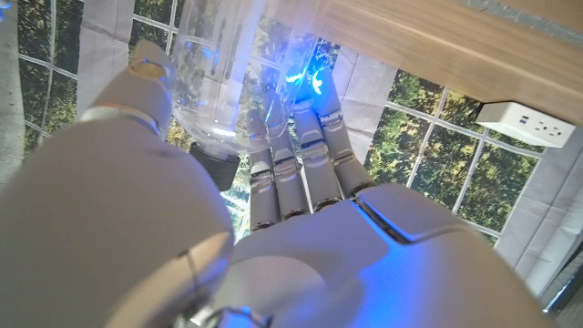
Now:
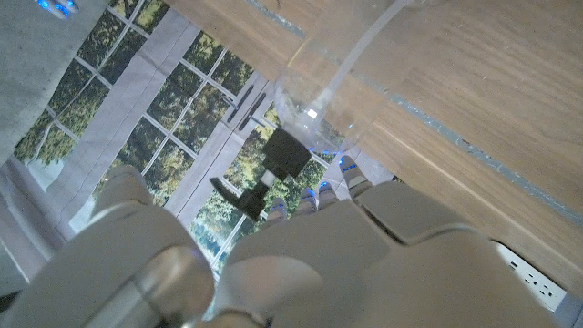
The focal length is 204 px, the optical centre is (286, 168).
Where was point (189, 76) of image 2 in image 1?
[151, 33]
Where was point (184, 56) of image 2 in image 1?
[135, 11]
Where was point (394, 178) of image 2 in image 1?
[398, 72]
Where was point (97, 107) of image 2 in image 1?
[74, 104]
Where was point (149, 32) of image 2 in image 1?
out of view
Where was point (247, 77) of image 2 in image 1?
[214, 11]
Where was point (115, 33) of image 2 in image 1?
[44, 9]
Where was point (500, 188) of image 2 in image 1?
[515, 40]
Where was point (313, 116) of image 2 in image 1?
moved
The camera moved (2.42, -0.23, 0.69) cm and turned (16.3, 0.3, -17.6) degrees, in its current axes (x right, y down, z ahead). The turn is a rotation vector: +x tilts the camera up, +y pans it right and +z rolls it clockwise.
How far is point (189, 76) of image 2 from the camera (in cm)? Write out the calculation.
Same point in image 1: (151, 33)
Lens distortion: small, but non-square pixels can throw off triangulation
Estimated depth ≈ 64.0 cm
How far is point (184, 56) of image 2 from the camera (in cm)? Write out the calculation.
Same point in image 1: (135, 11)
Lens distortion: small, but non-square pixels can throw off triangulation
Estimated depth ≈ 65.3 cm
